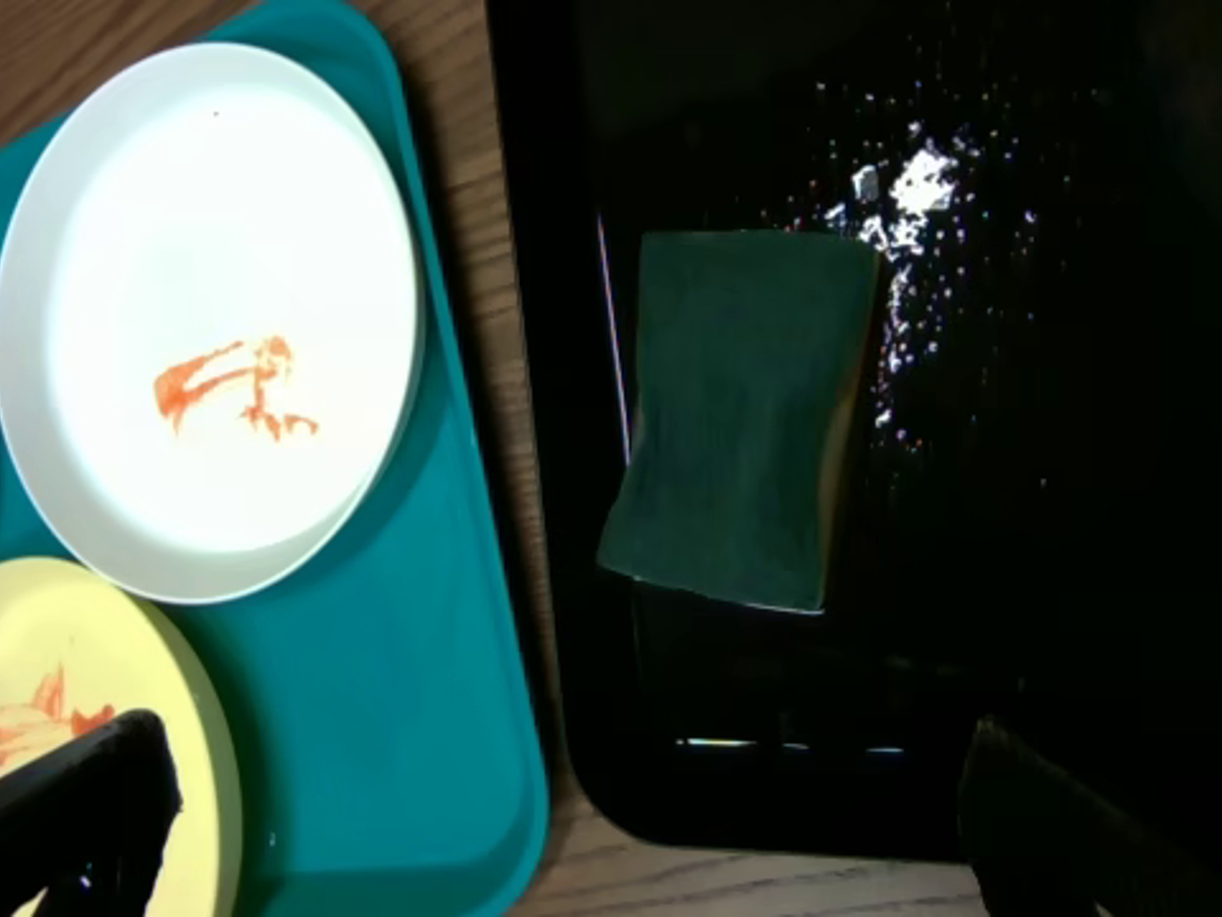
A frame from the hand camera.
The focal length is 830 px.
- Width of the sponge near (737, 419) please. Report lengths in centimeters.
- Around 5.2 cm across.
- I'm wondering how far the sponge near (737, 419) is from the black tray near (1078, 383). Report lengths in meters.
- approx 0.082 m
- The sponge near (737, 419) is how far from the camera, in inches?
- Somewhere near 7.9 in.
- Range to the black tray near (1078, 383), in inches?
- 7.7 in.
